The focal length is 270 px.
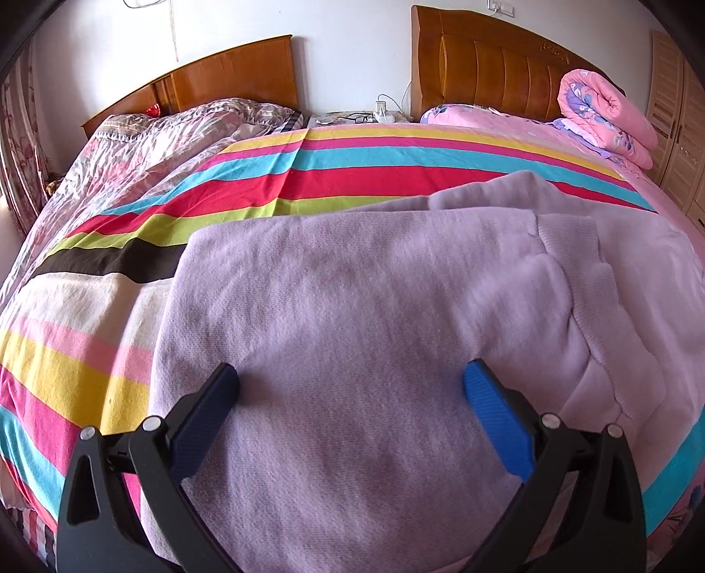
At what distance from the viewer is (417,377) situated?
0.103 meters

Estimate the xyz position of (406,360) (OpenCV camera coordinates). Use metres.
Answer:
(0.023, 0.028, 0.106)

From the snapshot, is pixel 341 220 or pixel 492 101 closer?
pixel 341 220

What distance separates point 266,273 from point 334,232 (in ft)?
0.136

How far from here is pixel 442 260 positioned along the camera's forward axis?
5.21 inches

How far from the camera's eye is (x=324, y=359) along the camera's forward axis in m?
0.108

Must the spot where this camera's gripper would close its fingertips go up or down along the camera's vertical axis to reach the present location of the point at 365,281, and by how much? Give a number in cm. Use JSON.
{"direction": "up", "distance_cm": 3.9}

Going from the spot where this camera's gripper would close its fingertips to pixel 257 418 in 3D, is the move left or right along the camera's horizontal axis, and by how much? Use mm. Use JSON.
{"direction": "left", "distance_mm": 37}

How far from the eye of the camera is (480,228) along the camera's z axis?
0.459ft

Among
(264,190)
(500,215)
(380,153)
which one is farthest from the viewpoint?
(380,153)

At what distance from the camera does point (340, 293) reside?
0.405 feet

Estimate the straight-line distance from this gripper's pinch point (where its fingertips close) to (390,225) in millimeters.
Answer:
76

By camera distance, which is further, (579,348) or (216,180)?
(216,180)

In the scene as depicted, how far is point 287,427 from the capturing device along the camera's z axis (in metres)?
0.092

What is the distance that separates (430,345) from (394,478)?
56 millimetres

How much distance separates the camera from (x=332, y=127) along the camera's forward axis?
0.385 meters

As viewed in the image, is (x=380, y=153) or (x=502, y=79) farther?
(x=502, y=79)

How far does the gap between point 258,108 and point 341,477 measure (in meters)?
1.465

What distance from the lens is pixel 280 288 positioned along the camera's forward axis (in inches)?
4.94

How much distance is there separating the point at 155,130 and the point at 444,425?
1563 millimetres

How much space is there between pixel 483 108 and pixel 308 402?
4.915ft

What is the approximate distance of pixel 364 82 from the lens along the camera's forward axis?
1.153m

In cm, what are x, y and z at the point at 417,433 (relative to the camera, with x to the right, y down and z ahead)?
(2.5, 5.4, 9.0)

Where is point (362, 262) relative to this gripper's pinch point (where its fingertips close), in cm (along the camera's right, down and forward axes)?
(0.6, -4.9, 0.1)

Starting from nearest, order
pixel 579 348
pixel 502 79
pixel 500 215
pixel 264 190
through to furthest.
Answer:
pixel 579 348 → pixel 500 215 → pixel 264 190 → pixel 502 79

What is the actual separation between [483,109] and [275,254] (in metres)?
1.441

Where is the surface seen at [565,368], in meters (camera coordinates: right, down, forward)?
(0.102, 0.037, 0.096)
